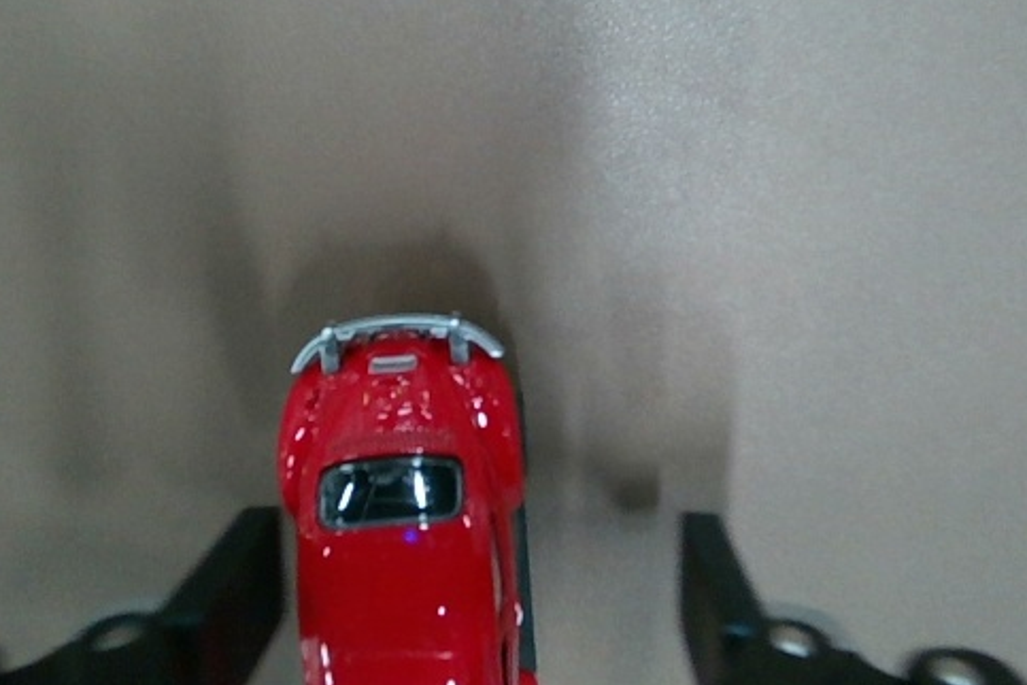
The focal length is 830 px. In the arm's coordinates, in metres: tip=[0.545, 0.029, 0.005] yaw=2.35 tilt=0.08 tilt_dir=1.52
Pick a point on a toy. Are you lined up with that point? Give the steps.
Toy: at (407, 552)
Where the gripper would land: (489, 545)
Error right in the picture ≈ -0.013 m
Error up in the picture ≈ 0.017 m
Picture right, in the arm's axes = (cos(yaw), sin(yaw)) = (cos(2.35), sin(2.35)) = (-0.703, 0.711)
Picture up, in the arm's axes = (-sin(yaw), cos(yaw)) = (-0.711, -0.703)
Move = error right · picture right + error up · picture up = -0.013 · (-0.703, 0.711) + 0.017 · (-0.711, -0.703) = (-0.003, -0.021) m
Goal = tip + move = (0.545, 0.029) + (-0.003, -0.021) = (0.542, 0.008) m
Distance to move = √((-0.003)² + (-0.021)²) = 0.021 m
Lined up (within 0.02 m)? 0.021 ≥ 0.02, so no
